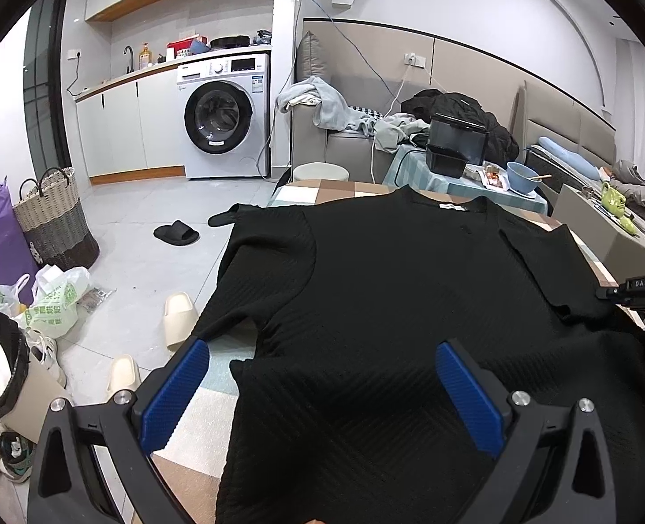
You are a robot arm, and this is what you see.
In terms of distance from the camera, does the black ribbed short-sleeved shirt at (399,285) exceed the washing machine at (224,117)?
No
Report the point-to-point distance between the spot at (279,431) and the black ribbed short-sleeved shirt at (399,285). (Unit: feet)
roughly 0.6 ft
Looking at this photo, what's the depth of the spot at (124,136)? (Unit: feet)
Around 6.2 ft.
